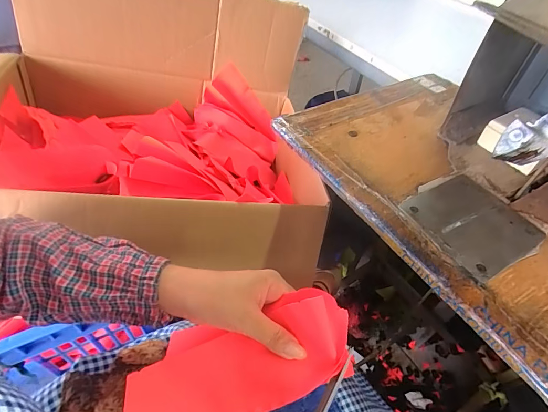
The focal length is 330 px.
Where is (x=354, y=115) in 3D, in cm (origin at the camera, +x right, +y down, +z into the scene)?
(13.1, -14.7, 53.7)

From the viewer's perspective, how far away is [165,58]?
28.80 inches

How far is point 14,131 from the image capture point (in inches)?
23.17

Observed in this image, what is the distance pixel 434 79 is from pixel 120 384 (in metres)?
0.70

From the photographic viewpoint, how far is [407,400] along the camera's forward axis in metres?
0.93

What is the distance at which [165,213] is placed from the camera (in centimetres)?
45.6

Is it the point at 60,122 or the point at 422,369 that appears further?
the point at 422,369

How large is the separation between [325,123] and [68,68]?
1.721ft

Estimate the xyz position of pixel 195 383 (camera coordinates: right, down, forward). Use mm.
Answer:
(-70, 157, 298)

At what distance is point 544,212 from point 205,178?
50.2 centimetres

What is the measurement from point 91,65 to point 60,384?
22.95 inches

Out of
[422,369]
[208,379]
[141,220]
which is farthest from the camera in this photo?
[422,369]

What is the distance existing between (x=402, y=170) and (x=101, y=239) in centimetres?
37.8

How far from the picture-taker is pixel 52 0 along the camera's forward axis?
2.109 feet

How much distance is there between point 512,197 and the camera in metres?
0.43

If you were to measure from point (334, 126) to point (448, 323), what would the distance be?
713 millimetres

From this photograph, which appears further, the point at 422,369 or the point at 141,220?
the point at 422,369

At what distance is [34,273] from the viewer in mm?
316

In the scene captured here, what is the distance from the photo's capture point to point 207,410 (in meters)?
0.29

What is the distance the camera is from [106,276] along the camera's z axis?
1.026 feet

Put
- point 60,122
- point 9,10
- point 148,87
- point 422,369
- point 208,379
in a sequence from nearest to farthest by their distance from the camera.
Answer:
1. point 208,379
2. point 60,122
3. point 148,87
4. point 422,369
5. point 9,10

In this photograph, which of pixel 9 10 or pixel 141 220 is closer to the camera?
pixel 141 220

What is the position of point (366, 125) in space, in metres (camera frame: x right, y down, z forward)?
(0.147, -0.127, 0.522)
